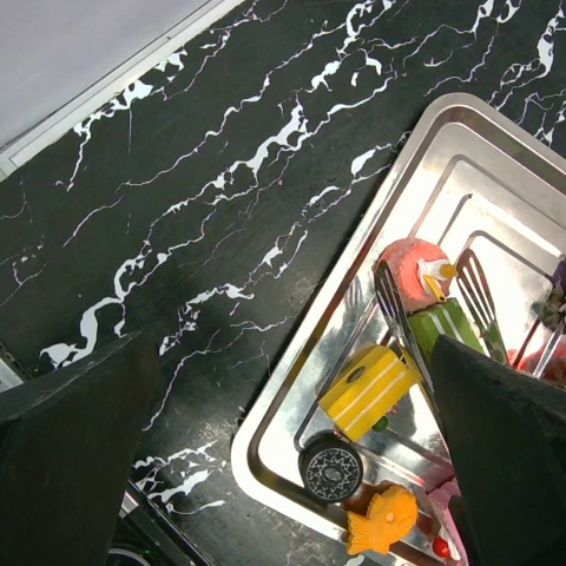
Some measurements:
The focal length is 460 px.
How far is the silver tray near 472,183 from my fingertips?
Measured at the fingertips, my distance to the silver tray near 472,183 is 28.1 cm.

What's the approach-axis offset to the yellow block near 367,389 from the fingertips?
Only counting the approach direction, the yellow block near 367,389 is forward of the fingertip plane by 7.2 cm.

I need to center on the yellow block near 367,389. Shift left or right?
Relative to the gripper, the yellow block near 367,389 is on the right.

